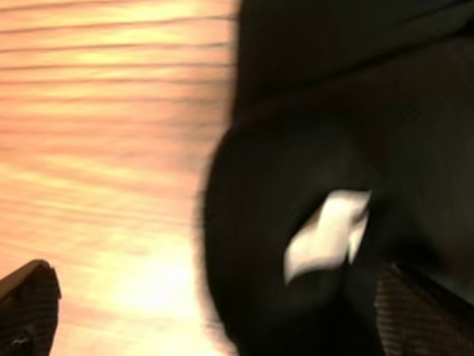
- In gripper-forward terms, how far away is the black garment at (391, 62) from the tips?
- 8.5 centimeters
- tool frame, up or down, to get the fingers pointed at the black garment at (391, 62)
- up
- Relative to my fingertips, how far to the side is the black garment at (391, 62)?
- 6.4 centimeters to the right
